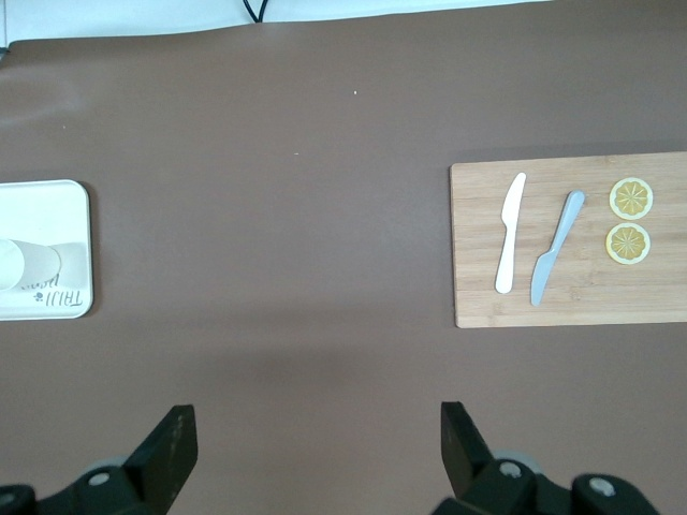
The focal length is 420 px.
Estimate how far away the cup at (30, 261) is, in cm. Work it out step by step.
Actual span ≈ 6.4 cm
Endpoints: (30, 243), (30, 285)
Apparent span = 285 - 243 = 42 px
Depth = focal length * actual span / apparent span = 420 * 6.4 / 42 = 64.0 cm
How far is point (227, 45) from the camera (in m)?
0.642
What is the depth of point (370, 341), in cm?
62.5
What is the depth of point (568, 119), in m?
0.600
